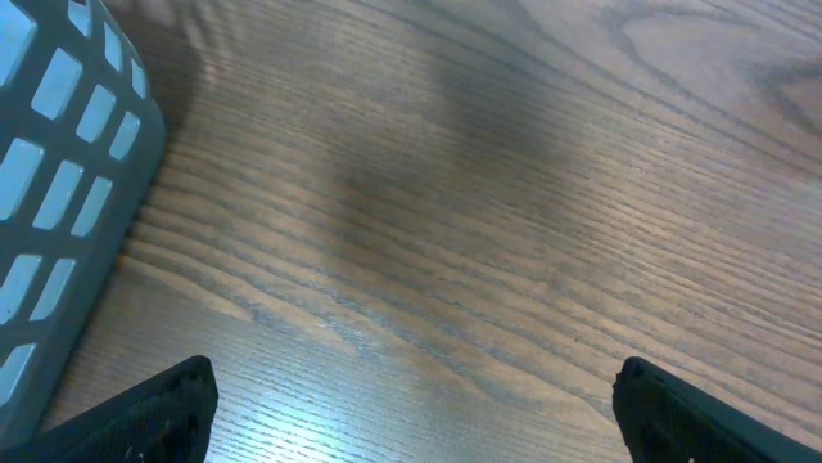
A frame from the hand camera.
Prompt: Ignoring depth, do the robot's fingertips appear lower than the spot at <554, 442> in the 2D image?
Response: No.

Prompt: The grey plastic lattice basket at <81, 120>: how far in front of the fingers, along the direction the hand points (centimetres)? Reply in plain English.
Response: Roughly 8.7 cm.

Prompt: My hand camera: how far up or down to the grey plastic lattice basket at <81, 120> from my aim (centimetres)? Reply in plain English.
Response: 4.2 cm up in the wrist view.

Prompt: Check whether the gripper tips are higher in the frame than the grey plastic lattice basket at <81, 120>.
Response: No.

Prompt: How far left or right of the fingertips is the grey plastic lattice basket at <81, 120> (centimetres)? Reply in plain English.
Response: From here, 12.4 cm left.

